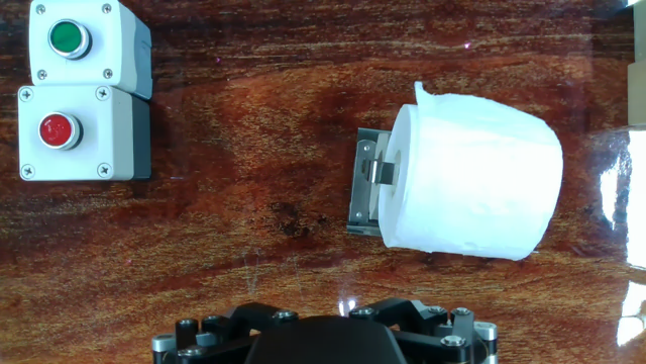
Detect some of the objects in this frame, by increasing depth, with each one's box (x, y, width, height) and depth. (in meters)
white toilet paper roll: [379, 83, 184, 177], 0.328 m
white push button box: [18, 85, 133, 96], 0.347 m
white push button box: [29, 0, 123, 100], 0.356 m
metal toilet paper holder: [346, 128, 50, 109], 0.372 m

